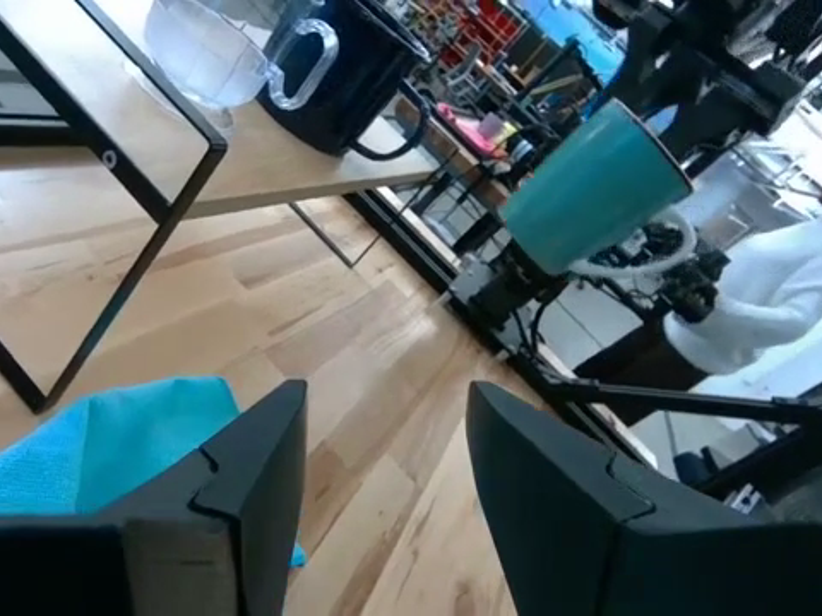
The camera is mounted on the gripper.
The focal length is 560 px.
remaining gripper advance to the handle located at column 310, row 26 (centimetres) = 21
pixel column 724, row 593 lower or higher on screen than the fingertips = lower
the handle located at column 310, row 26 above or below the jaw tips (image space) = above
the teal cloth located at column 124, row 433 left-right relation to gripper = left
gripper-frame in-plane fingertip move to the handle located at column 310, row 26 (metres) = left 0.03; up 0.10
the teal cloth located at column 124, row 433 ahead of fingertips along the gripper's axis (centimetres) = 16
